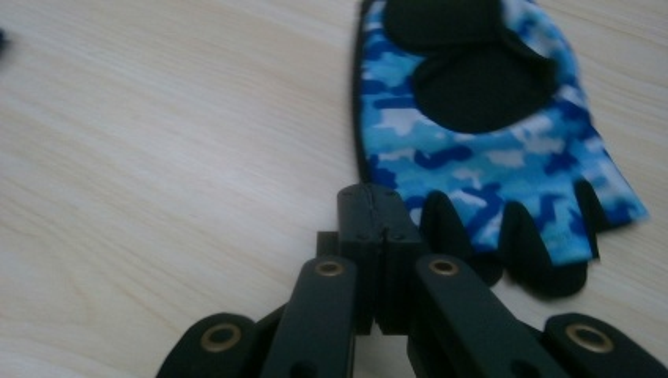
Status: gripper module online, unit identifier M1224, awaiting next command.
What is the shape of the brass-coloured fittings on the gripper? Round, like rings
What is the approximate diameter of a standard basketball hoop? About 46 centimetres (18 inches)
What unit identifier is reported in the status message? The reported unit identifier is M1224.
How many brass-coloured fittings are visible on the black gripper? Four brass-coloured fittings are visible on the gripper.
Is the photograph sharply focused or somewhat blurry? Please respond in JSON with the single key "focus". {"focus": "somewhat blurry"}
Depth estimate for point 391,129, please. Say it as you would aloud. Five inches.
